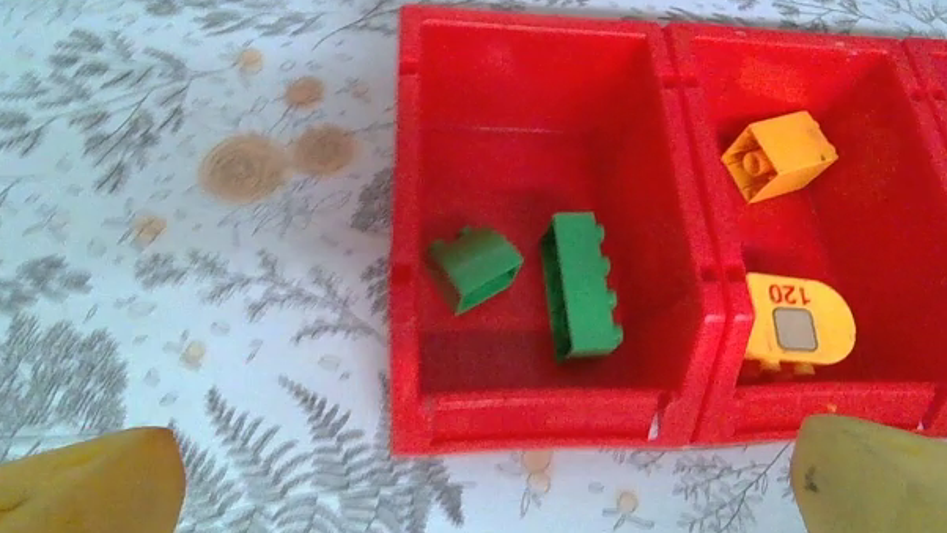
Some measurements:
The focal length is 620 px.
**Which direction in the camera image, left or right, would you advise sending the gripper so it ends up nearer the yellow lego seen at x=781, y=153? Format: JSON**
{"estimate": "right"}

**Which has less clearance from the photo's top edge, the green lego seen at x=574, y=268 or the yellow lego seen at x=781, y=153? Format: JSON**
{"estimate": "the yellow lego"}

**Suppose someone at the camera is told the green lego seen at x=574, y=268 is rightward of the yellow lego seen at x=781, y=153. Were they told the truth? Format: JSON**
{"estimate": "no"}

**For 'the gripper does not have the green lego seen at x=574, y=268 on its ___ side' to be accurate in the camera view, which word goes in the blank, left or right? Format: JSON**
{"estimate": "left"}

